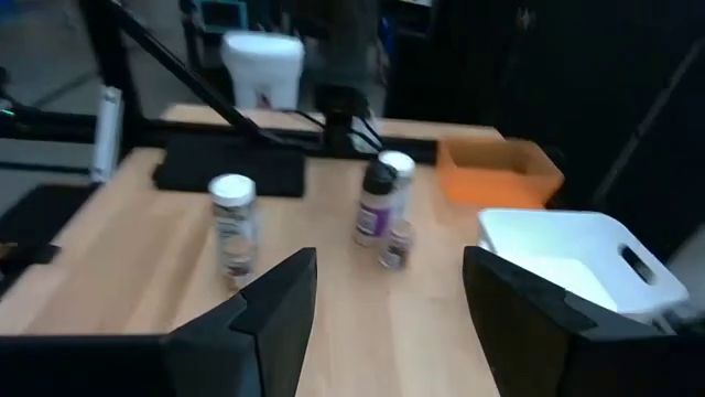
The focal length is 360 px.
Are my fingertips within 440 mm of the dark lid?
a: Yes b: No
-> a
